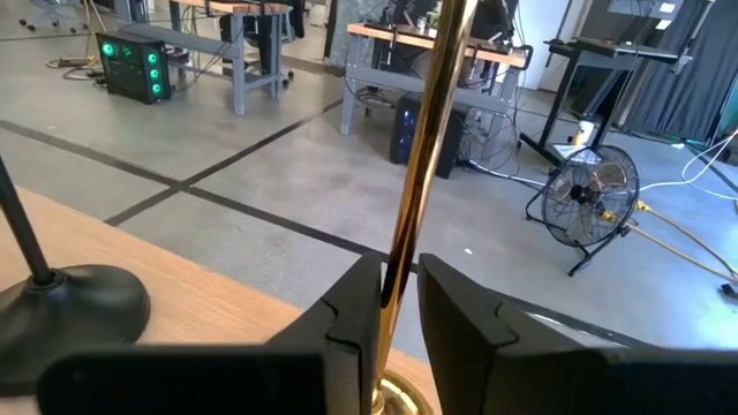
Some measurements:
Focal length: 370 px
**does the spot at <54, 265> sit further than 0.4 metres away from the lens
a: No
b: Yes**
a

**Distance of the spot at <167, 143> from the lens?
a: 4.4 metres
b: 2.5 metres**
b

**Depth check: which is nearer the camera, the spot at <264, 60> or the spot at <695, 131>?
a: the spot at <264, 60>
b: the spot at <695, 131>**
a

